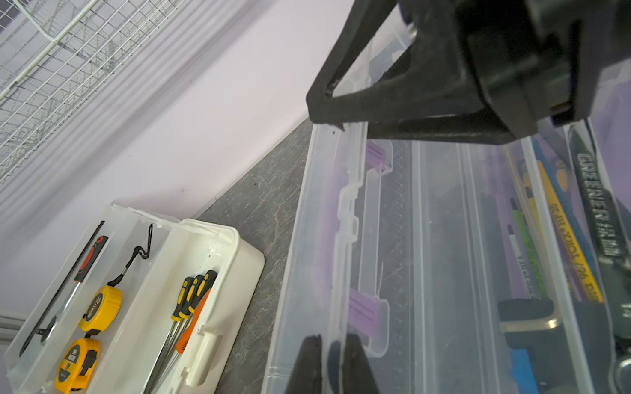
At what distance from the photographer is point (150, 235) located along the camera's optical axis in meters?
0.462

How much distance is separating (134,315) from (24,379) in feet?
0.437

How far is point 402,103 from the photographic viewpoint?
0.093m

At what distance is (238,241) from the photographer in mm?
374

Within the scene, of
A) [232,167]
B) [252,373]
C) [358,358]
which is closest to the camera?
[358,358]

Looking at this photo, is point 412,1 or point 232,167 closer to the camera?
point 412,1

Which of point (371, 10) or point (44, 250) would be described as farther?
point (44, 250)

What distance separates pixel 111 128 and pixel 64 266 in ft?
0.724

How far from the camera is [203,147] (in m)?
0.535

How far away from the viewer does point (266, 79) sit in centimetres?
51.1

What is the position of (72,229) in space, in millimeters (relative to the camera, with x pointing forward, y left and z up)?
(530, 436, -55)

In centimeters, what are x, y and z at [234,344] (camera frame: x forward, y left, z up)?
(39.0, 10.7, -18.3)

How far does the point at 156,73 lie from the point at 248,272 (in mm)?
321

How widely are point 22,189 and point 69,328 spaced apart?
0.227m

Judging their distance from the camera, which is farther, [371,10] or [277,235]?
[277,235]

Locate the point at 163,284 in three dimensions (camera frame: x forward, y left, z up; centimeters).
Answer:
(44.5, 23.0, -12.3)

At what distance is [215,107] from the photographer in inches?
19.91

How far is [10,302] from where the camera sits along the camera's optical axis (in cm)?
55.6

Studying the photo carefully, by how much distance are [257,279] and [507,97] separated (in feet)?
1.250

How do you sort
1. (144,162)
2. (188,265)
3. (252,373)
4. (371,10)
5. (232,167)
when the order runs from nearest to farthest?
(371,10) < (252,373) < (188,265) < (144,162) < (232,167)

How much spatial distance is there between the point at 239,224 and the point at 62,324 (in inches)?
10.21

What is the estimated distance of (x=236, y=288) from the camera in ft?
1.236

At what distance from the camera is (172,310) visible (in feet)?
1.517
